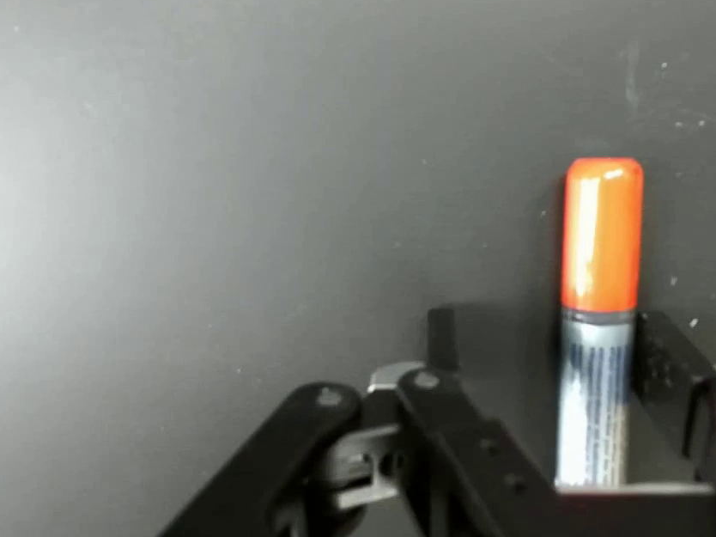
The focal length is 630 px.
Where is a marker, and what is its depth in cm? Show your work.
Pixel: (601, 248)
Edges: (562, 323), (634, 325)
Apparent size = √((634 - 562)² + (325 - 323)²) = 72 px
Physical size ≈ 1.7 cm
Depth = focal length × physical size / apparent size = 630 × 1.7 / 72 = 14.9 cm
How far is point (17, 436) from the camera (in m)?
0.177
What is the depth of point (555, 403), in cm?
17.5
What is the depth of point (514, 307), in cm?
16.9
